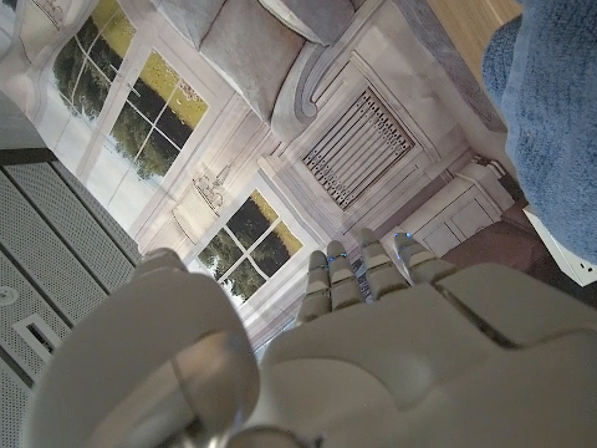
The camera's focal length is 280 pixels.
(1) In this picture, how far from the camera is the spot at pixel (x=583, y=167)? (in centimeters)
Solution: 18.3
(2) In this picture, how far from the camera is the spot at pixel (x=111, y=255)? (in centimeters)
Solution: 146.7
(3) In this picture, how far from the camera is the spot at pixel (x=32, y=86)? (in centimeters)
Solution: 73.8
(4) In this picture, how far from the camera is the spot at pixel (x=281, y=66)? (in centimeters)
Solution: 57.4
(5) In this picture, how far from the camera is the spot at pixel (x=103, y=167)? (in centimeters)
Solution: 73.1
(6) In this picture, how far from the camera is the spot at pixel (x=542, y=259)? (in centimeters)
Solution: 53.1
